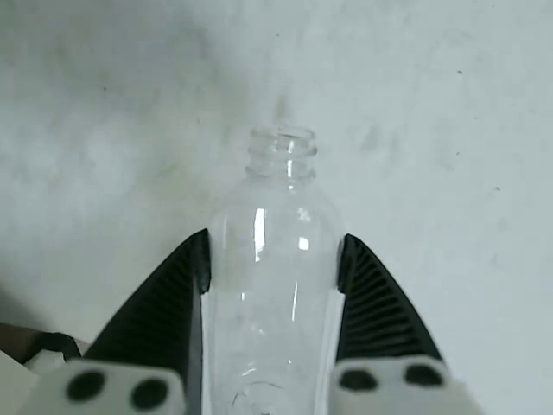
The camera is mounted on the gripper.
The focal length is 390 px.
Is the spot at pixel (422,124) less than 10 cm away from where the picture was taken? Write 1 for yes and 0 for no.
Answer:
0
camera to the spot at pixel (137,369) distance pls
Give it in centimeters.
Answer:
8
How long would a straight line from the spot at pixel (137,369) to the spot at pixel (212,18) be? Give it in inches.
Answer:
5
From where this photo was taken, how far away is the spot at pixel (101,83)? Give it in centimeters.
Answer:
16
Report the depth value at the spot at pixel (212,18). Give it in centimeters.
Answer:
16
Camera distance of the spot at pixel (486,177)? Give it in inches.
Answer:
8
